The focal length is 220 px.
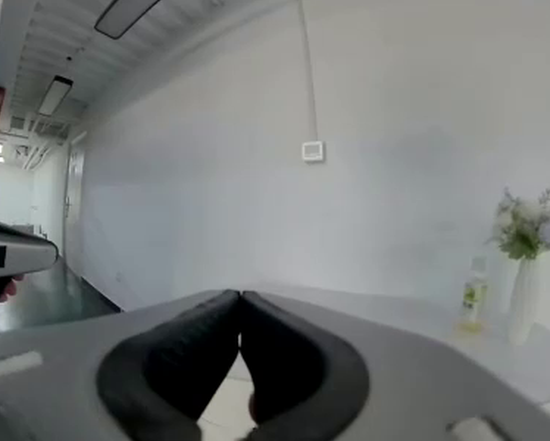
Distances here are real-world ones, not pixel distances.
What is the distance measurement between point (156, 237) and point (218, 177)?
0.713 m

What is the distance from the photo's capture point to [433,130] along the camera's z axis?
0.724 m

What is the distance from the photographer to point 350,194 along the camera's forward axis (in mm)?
886

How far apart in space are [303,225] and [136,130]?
1.684 m

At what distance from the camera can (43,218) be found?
12.362 feet

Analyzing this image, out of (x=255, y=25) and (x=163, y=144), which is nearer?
(x=255, y=25)

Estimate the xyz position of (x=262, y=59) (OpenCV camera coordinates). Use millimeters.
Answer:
(-46, -878, 1024)

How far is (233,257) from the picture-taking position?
1.159 m

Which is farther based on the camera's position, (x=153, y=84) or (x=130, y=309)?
(x=130, y=309)

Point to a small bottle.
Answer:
(475,296)

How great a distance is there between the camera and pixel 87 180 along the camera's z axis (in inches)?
86.58

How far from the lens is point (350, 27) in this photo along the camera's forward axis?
0.806 metres

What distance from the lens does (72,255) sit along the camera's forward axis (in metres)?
2.567

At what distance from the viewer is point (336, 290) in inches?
36.67

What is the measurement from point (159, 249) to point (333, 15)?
1.792 m

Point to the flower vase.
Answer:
(522, 305)

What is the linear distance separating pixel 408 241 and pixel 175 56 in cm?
196.9

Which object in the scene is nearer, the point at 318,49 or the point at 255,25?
the point at 318,49

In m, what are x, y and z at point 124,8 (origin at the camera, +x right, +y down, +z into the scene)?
(-0.837, -1.203, 0.733)
